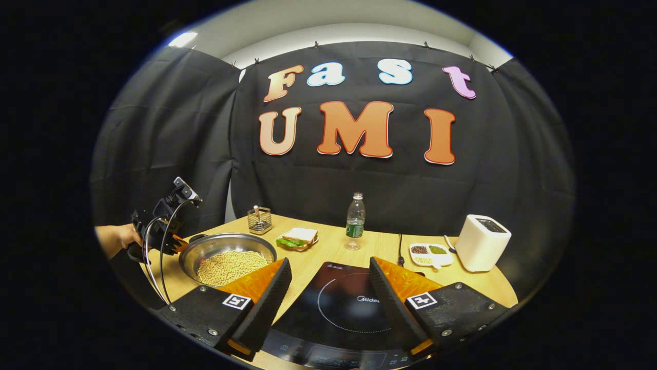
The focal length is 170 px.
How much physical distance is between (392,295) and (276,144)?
88.2 centimetres

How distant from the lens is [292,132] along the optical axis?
0.776 metres

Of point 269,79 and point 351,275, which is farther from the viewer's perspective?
point 269,79

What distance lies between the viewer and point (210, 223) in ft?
2.706

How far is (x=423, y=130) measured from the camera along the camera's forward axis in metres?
0.598

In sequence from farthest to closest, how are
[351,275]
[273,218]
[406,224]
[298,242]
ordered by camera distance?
[273,218], [406,224], [298,242], [351,275]

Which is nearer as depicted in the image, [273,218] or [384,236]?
[384,236]

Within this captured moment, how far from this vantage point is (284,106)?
2.517ft

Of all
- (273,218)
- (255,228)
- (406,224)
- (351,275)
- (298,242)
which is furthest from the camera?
(273,218)

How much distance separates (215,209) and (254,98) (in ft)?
2.724

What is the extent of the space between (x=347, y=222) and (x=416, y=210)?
0.376 m

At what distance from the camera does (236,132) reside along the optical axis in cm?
89.8

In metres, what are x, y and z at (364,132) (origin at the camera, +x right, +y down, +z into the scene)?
(0.151, -0.284, 0.688)

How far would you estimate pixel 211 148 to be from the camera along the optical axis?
2.513ft

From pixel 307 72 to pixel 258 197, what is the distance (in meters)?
0.896

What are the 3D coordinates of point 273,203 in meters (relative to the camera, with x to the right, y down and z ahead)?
(-0.341, 0.100, 0.940)

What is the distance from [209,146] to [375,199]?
3.288 feet

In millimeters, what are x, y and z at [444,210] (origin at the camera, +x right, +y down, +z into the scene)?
(553, 121, 649)

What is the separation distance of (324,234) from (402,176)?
1.506 feet

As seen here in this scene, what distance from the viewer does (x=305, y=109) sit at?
2.423 ft

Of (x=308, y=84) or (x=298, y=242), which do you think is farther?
(x=308, y=84)

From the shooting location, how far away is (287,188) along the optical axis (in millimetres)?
884

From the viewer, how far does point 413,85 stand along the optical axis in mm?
549
